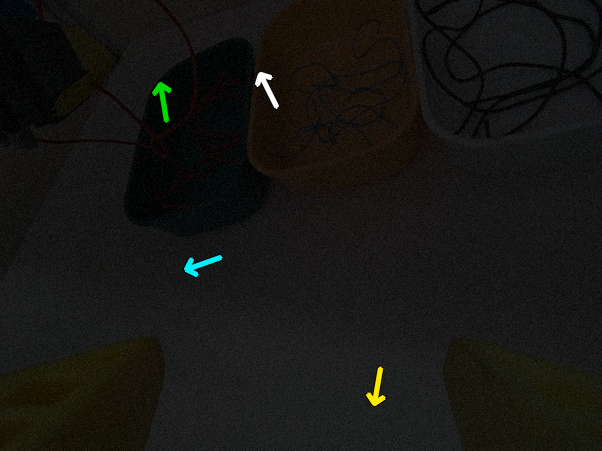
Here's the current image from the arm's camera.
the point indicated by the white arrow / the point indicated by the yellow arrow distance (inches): 13.4
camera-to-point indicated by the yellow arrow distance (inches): 10.8
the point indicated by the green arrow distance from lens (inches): 19.4
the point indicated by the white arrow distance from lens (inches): 15.9
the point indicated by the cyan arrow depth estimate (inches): 16.5
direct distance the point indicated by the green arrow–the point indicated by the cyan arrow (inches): 10.1
